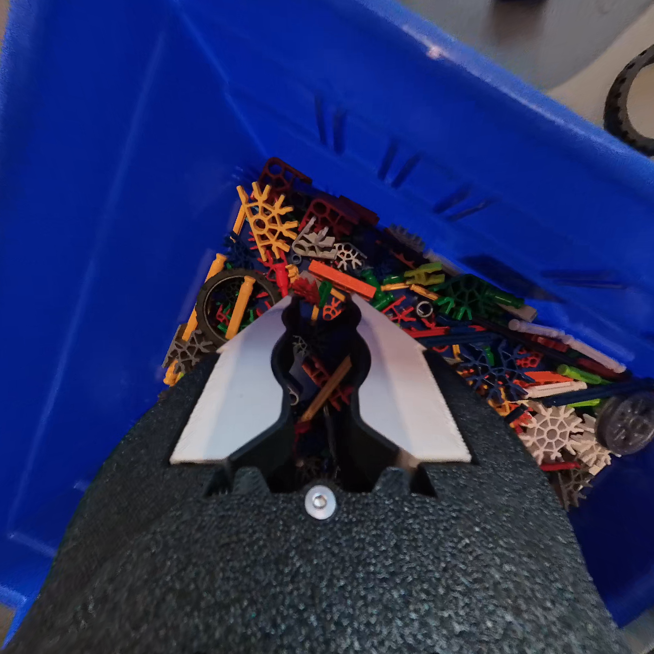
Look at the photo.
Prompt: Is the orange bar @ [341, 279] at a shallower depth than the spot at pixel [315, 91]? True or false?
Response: False

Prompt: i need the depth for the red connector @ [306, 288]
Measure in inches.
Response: 5.8 inches or so.

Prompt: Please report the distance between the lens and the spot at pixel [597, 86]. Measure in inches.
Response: Close to 5.1 inches.

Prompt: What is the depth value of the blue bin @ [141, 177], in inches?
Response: Maybe 3.4 inches.

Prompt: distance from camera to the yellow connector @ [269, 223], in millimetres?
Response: It's roughly 138 millimetres from the lens.

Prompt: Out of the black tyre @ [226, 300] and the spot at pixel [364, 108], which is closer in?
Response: The spot at pixel [364, 108], I think.

